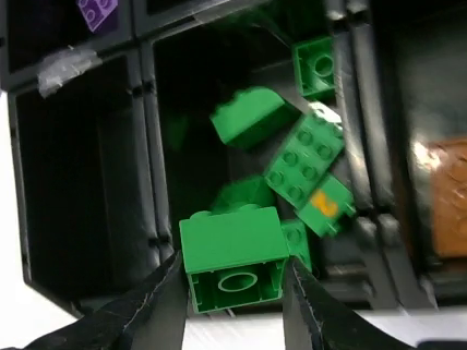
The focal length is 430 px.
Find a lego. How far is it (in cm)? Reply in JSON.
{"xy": [313, 144], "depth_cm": 27.1}
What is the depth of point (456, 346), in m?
0.033
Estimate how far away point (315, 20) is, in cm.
23.7
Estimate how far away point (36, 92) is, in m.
0.292
